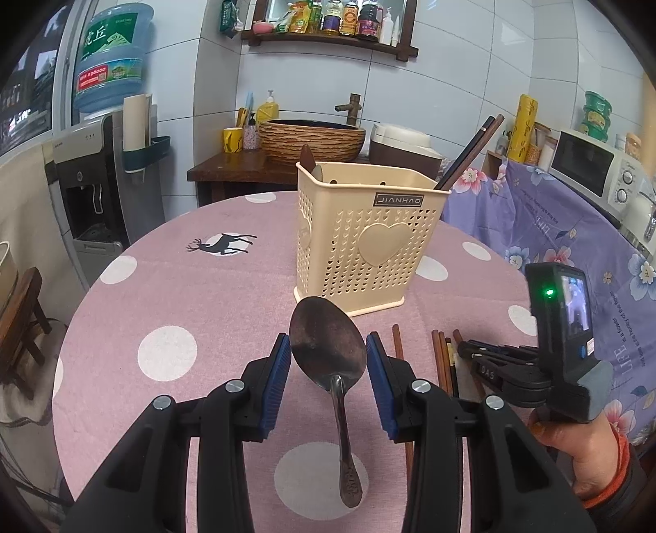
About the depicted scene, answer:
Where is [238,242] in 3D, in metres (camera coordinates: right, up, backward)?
(-0.140, 0.051, -0.372)

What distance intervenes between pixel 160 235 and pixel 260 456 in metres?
0.382

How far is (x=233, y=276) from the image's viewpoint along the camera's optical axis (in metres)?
0.308

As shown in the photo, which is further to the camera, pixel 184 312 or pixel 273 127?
pixel 273 127

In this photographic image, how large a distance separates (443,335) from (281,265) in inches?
8.90

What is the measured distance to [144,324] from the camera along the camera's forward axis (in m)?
0.222

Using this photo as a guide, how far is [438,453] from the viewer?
0.154ft

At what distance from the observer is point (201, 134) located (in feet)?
2.321

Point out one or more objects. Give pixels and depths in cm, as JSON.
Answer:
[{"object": "holder", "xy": [369, 242], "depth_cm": 21.8}, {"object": "spoon", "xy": [327, 345], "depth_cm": 12.0}]

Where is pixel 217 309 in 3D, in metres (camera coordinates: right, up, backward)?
(-0.124, -0.039, -0.260)

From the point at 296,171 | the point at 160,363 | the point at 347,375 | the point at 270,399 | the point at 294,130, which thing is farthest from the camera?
the point at 296,171

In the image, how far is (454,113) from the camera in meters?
0.911

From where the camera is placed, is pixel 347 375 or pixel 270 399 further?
pixel 347 375

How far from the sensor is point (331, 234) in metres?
0.199

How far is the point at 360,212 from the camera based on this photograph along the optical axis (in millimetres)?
195

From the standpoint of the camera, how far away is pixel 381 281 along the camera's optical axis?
0.872 ft

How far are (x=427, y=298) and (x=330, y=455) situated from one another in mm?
236
